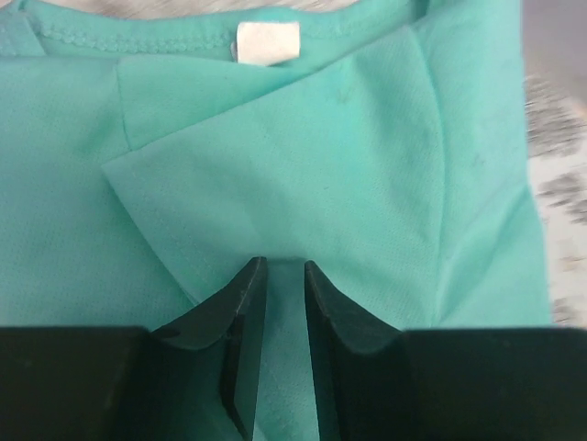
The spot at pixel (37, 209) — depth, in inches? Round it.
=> About 5 in from the camera.
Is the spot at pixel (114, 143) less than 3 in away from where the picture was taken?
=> no
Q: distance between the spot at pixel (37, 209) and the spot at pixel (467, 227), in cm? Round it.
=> It's about 19 cm.
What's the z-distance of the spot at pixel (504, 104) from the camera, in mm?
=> 176 mm from the camera.
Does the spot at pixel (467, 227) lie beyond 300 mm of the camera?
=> no
